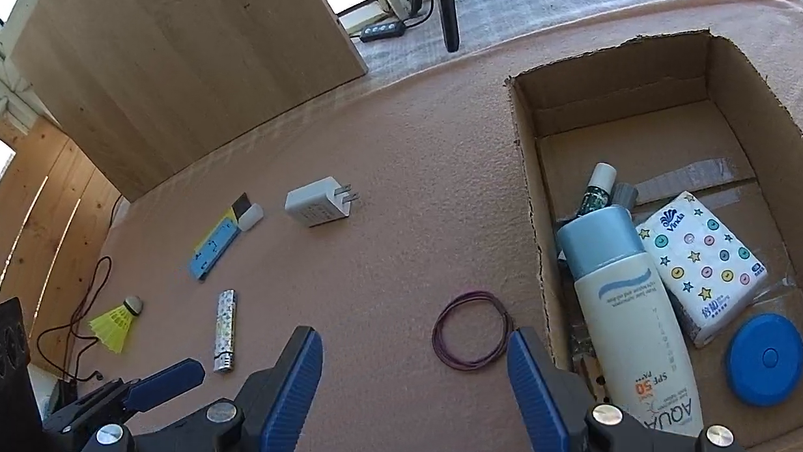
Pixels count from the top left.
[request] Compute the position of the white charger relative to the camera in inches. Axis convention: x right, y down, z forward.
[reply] (-3.0, -1.0, 13.0)
